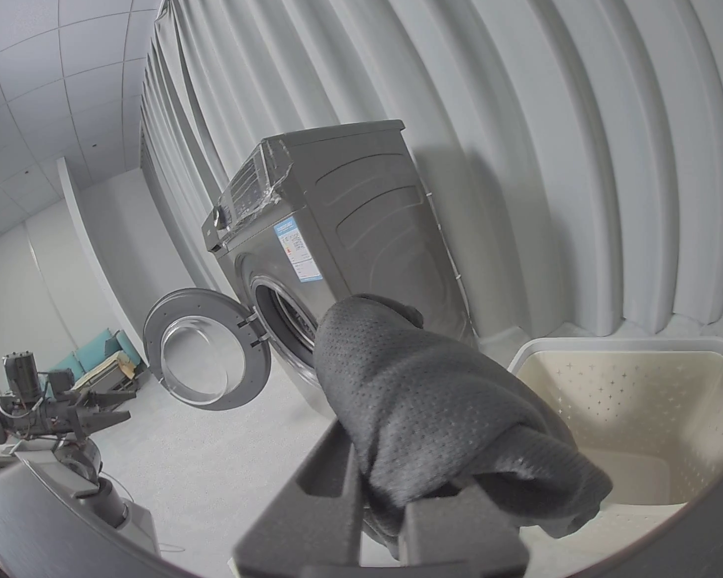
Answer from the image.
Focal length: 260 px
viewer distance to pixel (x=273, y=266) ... 52.7 centimeters
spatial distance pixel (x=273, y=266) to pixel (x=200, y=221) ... 190.8 centimeters
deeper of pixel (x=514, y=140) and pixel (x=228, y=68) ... pixel (x=228, y=68)
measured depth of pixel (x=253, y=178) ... 38.9 centimeters
